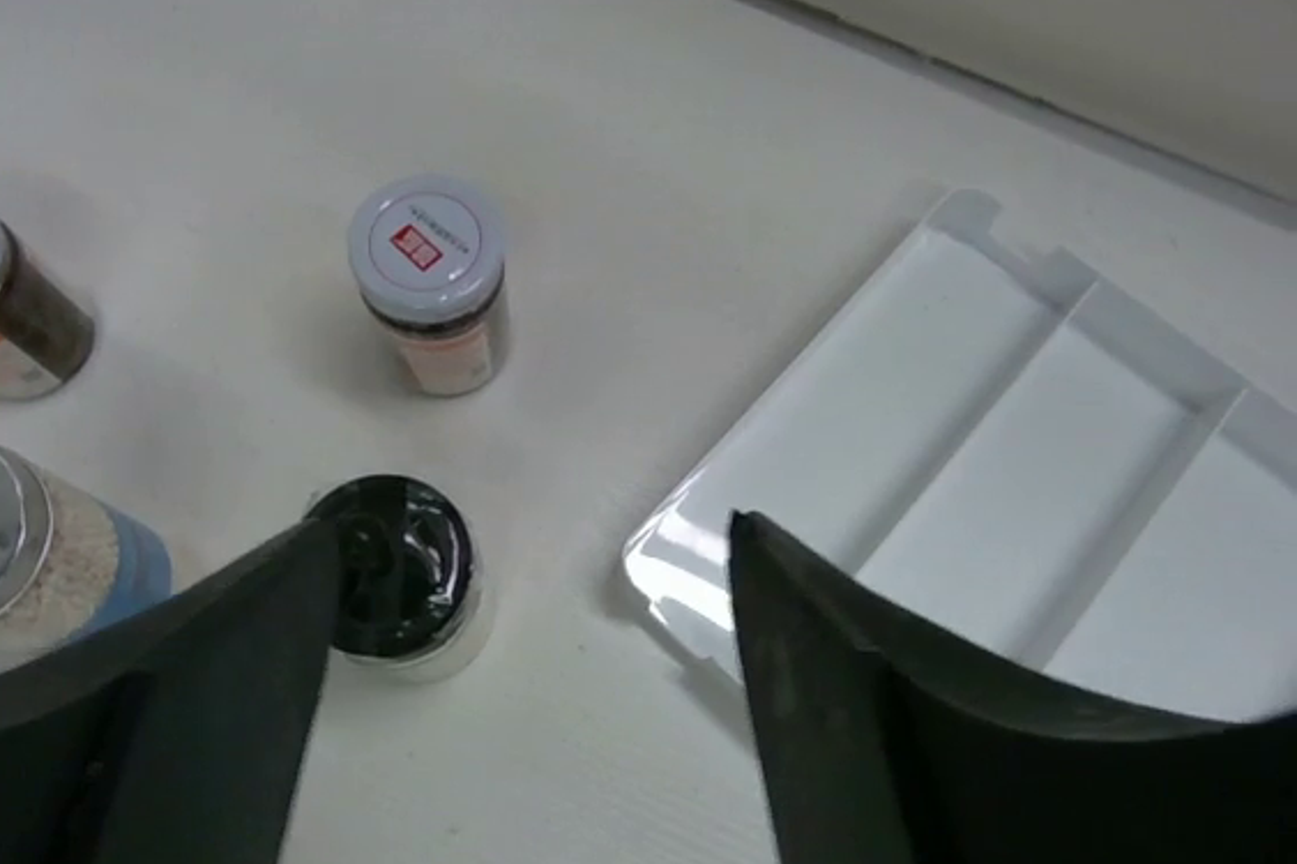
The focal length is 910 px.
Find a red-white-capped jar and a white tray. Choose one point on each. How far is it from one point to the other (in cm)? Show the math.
Red-white-capped jar: pixel (429, 254), depth ≈ 35.5 cm
White tray: pixel (998, 438), depth ≈ 43.3 cm
Difference in the image plane ≈ 27.0 cm
Depth difference = 43.3 - 35.5 = 7.8 cm
Total distance = sqrt(difference in the image plane^2 + depth difference^2) = sqrt(27.0^2 + 7.8^2) = 28.1 cm
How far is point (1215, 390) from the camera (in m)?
0.424
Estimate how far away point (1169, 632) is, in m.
0.403
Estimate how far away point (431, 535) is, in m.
0.302
